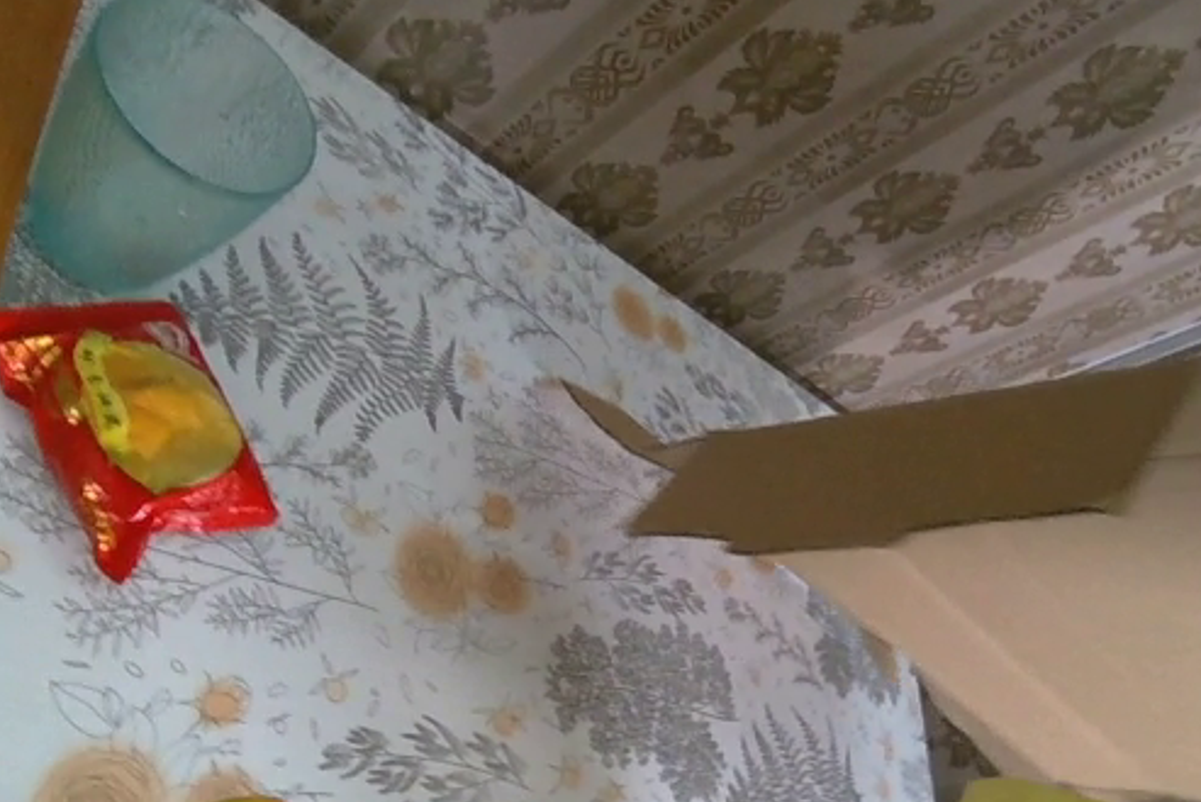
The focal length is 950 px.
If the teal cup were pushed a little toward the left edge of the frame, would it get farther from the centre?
Yes.
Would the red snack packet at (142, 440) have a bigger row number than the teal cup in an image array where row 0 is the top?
Yes.
